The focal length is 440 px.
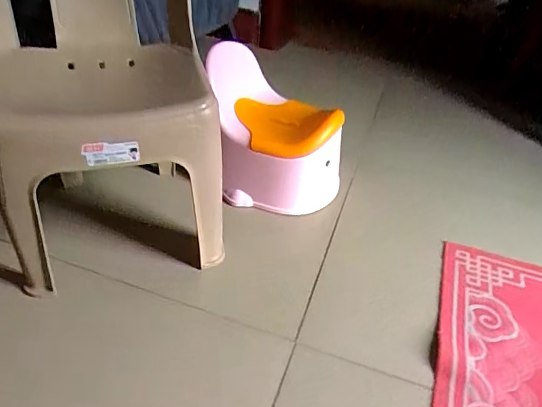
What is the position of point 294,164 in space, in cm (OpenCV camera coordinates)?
(5.0, -8.3, 93.0)

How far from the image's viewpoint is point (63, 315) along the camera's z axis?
0.782 metres

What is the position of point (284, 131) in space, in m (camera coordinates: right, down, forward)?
(0.029, -0.159, 0.986)

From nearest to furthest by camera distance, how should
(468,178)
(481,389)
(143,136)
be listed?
1. (143,136)
2. (481,389)
3. (468,178)

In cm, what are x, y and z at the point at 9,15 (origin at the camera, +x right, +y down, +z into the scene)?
(-46.5, -33.4, 79.1)

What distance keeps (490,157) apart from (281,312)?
2.363 feet

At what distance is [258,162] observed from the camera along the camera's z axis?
0.918 metres

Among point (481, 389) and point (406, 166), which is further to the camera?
point (406, 166)

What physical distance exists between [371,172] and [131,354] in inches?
26.73

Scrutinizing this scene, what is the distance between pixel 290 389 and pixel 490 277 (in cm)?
48.2

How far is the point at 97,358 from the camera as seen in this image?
78.3 cm

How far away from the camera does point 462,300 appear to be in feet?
2.730

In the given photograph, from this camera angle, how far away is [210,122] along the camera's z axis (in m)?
0.672

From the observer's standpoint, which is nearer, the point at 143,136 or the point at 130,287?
the point at 143,136

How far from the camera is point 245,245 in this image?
94.4 cm

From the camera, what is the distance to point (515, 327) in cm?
79.0

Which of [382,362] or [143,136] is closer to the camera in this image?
[143,136]

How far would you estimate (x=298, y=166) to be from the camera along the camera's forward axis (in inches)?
37.18

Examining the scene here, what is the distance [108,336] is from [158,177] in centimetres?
37.6

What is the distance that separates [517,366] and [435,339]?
131mm

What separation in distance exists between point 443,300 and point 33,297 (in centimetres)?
73.8

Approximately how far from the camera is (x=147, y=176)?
1.005m

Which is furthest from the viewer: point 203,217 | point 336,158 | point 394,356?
point 336,158
